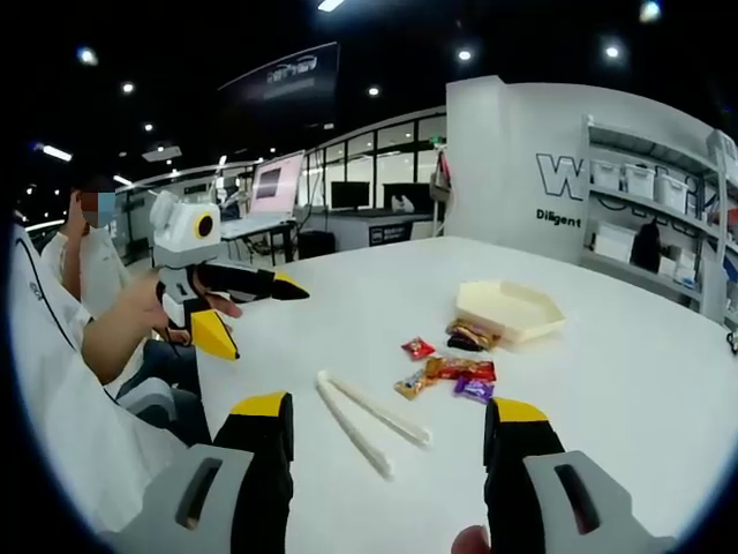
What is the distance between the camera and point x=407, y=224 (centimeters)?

Approximately 256.8 centimeters

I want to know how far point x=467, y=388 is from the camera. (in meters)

Approximately 0.236 meters

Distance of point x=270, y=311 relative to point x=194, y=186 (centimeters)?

Approximately 550.9 centimeters

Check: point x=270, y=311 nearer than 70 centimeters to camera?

Yep

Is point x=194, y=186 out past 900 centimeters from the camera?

Nope

